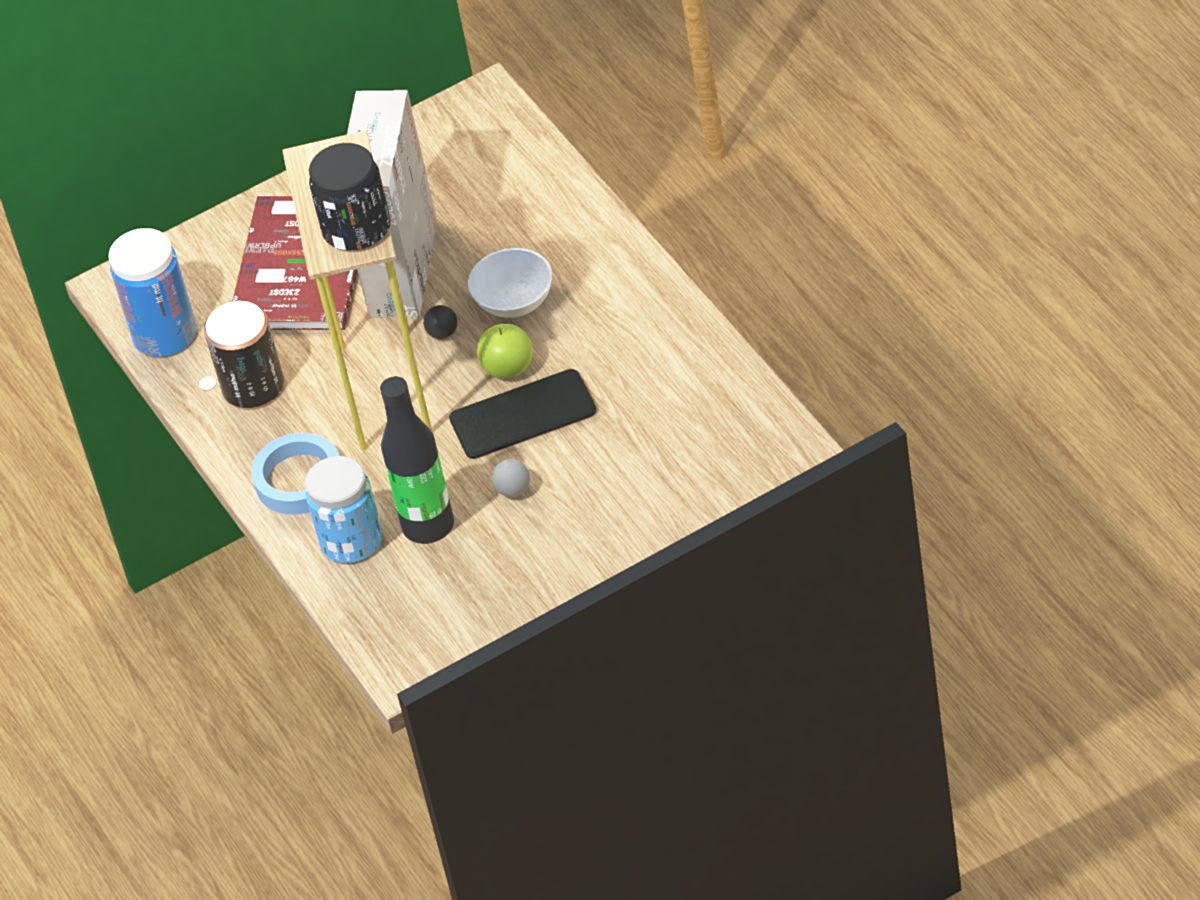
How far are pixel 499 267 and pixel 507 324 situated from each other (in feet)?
0.420

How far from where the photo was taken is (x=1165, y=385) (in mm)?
5946

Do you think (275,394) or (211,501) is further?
(211,501)

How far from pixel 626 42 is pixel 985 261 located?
0.701m

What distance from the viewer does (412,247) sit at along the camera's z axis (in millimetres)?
5189

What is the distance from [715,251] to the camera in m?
6.214

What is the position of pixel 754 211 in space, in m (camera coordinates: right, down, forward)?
(0.215, -0.332, 6.255)

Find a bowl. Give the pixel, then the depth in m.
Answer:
(510, 282), 5.239 m

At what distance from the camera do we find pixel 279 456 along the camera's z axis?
5101 millimetres

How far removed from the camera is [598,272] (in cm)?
523.8

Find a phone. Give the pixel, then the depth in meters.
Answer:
(522, 413), 5.097 meters

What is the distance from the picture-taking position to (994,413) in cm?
595.4

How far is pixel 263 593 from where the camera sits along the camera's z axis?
19.407ft

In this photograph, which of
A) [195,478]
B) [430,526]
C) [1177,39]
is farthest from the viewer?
[1177,39]

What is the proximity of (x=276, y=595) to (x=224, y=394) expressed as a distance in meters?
0.787

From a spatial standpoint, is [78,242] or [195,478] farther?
[195,478]

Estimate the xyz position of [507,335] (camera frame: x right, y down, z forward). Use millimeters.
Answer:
(-105, -130, 5111)

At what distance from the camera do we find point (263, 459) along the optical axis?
5.082 metres

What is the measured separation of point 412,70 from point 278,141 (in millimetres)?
193
